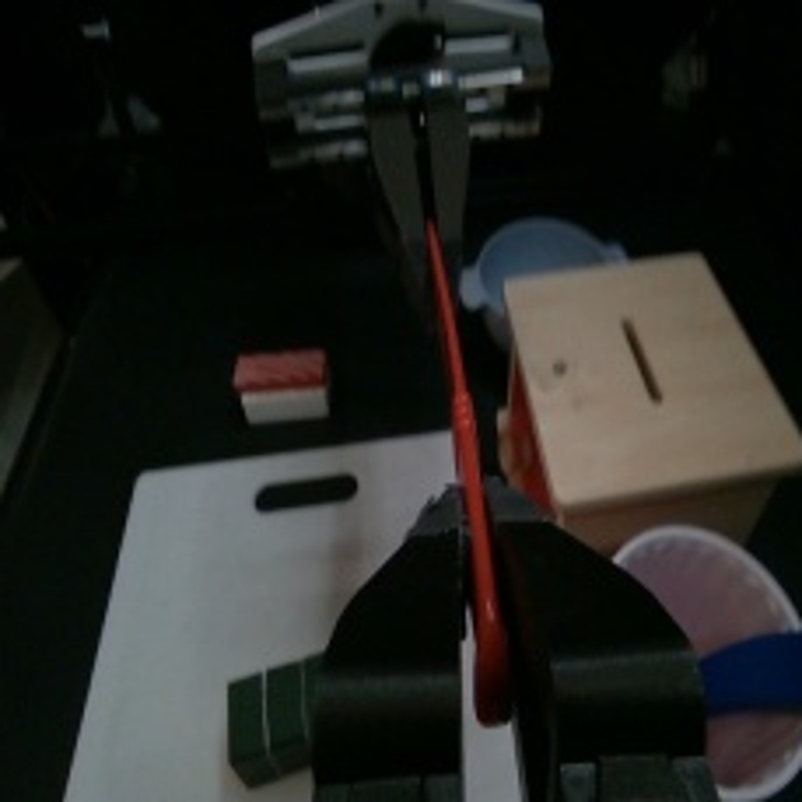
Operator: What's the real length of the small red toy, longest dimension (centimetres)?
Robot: 7
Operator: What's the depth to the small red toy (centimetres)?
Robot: 42
